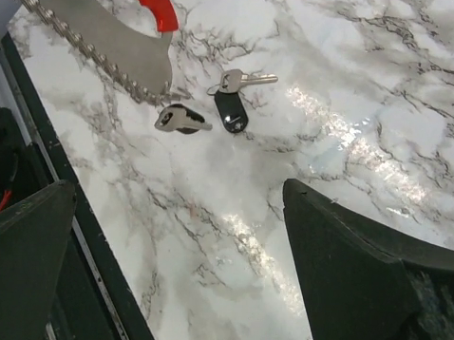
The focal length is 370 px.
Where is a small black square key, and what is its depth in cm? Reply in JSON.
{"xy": [230, 106], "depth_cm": 32.7}
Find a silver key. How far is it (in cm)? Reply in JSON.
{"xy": [234, 80], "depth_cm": 33.5}
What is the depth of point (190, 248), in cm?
31.4
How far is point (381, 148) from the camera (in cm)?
25.7
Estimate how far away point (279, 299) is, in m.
0.265
